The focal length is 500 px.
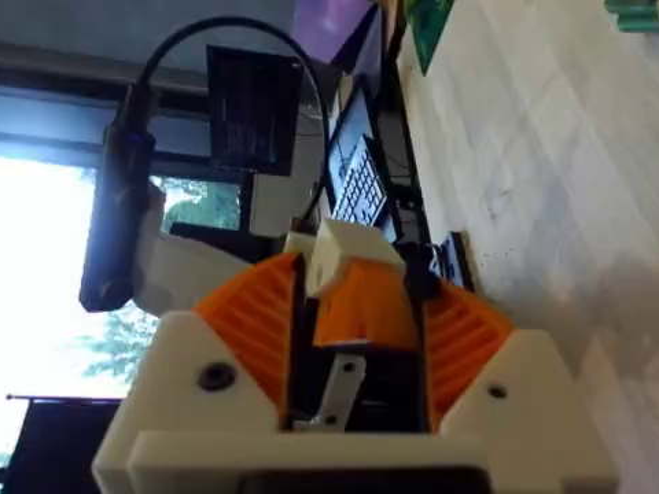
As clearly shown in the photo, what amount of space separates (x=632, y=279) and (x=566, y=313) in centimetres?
6.2

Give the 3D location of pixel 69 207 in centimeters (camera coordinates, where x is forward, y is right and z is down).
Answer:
(318.6, -161.1, -24.4)

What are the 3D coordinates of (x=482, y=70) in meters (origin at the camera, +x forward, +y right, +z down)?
(0.492, 0.153, -0.176)

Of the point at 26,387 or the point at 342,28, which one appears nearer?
the point at 342,28

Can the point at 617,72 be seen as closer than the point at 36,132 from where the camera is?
Yes

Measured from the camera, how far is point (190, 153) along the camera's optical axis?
3.315 metres

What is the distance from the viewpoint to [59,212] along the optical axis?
3.173m

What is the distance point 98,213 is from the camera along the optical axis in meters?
0.318

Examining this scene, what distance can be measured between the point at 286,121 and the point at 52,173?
1.985m

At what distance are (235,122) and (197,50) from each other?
120.8 cm

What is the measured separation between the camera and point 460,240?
50.6 cm

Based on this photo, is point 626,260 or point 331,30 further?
point 331,30

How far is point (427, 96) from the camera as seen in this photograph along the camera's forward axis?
0.651 meters

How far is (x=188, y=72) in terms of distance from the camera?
9.959 feet

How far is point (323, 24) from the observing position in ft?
4.959

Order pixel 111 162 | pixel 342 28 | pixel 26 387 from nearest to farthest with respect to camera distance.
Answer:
pixel 111 162 → pixel 342 28 → pixel 26 387

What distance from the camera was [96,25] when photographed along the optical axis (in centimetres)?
285.0

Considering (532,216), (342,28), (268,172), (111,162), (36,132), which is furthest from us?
(36,132)

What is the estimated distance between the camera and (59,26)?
2.856m

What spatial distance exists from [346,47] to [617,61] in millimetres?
1373

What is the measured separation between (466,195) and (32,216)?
3.281 metres

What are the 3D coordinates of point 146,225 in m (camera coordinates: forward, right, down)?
(0.328, -0.117, -0.014)

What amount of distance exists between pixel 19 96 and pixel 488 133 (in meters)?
3.489
